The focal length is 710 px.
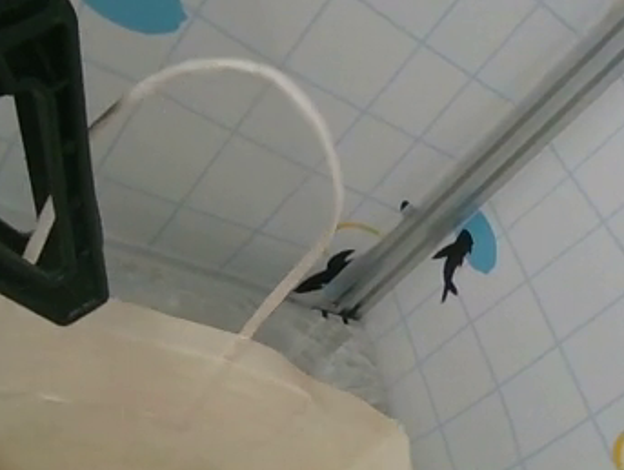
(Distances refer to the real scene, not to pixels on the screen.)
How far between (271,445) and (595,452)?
37.7cm

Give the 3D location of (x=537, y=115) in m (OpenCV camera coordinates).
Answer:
(0.217, -0.114, 0.671)

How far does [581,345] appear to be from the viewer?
23.22 inches

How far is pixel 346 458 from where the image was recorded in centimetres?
27.3

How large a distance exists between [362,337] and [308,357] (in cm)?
10.2

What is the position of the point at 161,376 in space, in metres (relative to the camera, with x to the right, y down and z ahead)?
(-0.053, 0.050, 0.255)

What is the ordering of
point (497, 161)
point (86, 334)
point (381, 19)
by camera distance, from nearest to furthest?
point (86, 334)
point (381, 19)
point (497, 161)

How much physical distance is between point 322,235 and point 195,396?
0.506 metres

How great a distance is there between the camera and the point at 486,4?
0.600 metres

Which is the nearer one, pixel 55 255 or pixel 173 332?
pixel 55 255

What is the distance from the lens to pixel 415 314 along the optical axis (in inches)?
30.09

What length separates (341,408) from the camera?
269mm

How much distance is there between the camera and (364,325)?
825 mm

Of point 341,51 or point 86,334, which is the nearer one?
point 86,334

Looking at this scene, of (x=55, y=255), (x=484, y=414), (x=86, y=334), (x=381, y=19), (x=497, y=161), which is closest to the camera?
(x=55, y=255)

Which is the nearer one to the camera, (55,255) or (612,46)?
(55,255)

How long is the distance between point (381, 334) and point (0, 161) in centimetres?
41.9

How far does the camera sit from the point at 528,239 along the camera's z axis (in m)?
0.671

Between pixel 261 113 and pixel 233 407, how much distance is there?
40.9 centimetres

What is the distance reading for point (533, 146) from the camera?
0.686 m

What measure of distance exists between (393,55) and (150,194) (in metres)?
0.259

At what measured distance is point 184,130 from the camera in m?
0.639

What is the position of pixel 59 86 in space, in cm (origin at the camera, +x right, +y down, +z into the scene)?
(-5.5, -3.2, 16.2)
